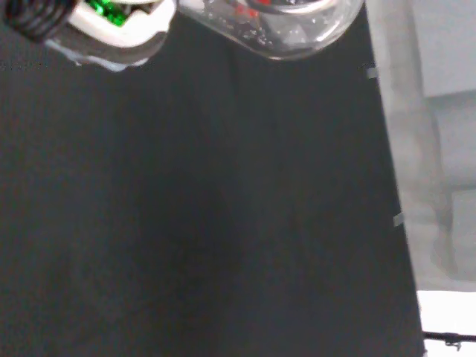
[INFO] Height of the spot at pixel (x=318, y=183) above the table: 0.0 centimetres
